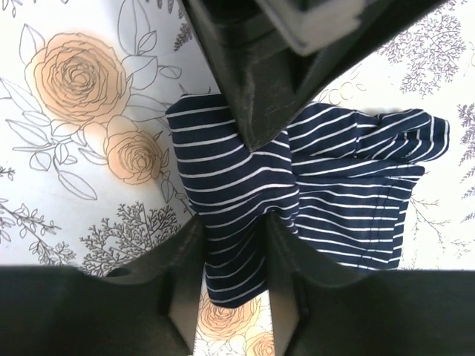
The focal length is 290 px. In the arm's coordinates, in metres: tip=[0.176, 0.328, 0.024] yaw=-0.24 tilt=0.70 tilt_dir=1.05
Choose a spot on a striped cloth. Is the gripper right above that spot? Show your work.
Striped cloth: pixel (338, 174)
Going straight down, the gripper lands at: (235, 218)
Error right in the image ≈ 0.056 m
Error up in the image ≈ 0.021 m
Image right, in the arm's axes = (cos(yaw), sin(yaw)) = (cos(-0.24), sin(-0.24)) = (0.971, -0.238)
Image up, in the arm's axes = (-sin(yaw), cos(yaw)) = (0.238, 0.971)
Move = error right * image right + error up * image up = 0.056 * (0.971, -0.238) + 0.021 * (0.238, 0.971) = (0.059, 0.007) m
Goal = tip + move = (0.176, 0.328) + (0.059, 0.007) = (0.235, 0.335) m
Length of the move = sqrt(0.059^2 + 0.007^2) = 0.059 m
Lined up (within 0.02 m)? 0.059 >= 0.02, so no
